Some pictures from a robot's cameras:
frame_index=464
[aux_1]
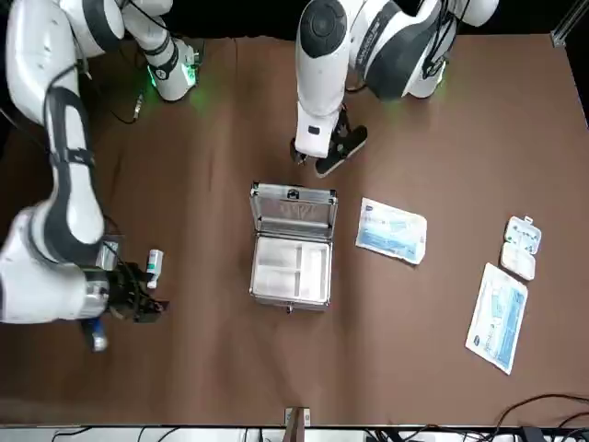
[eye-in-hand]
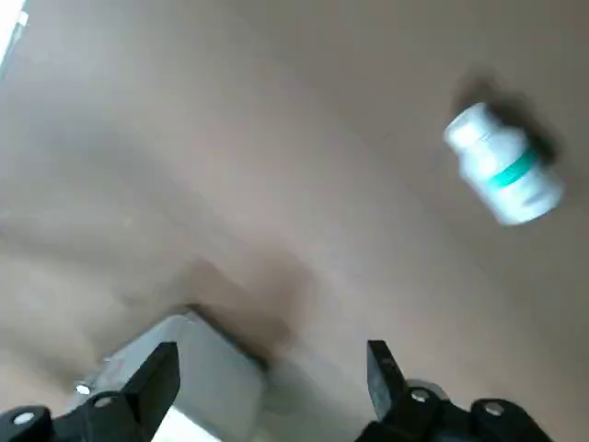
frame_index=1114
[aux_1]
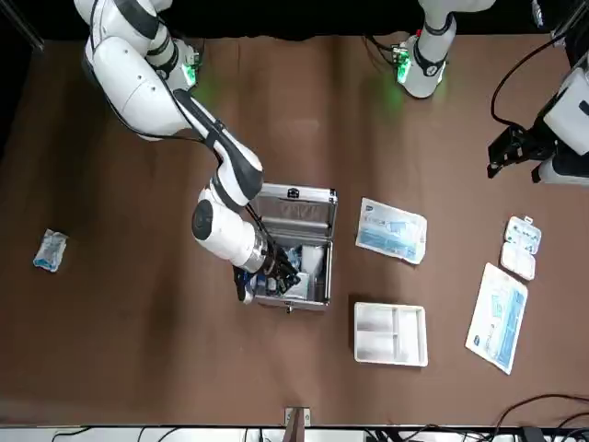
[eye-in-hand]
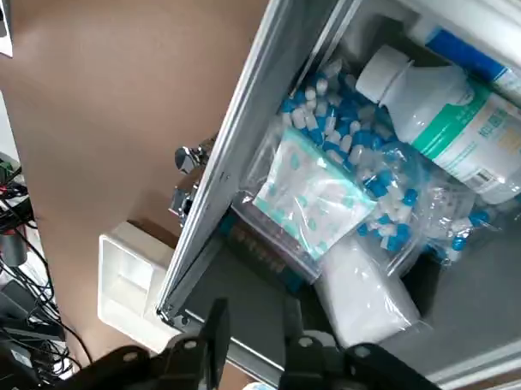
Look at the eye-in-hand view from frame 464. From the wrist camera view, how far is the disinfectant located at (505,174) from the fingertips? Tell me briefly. 22.8cm.
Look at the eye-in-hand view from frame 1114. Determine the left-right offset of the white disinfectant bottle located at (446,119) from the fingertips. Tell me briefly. 9.1cm to the right, more or less.
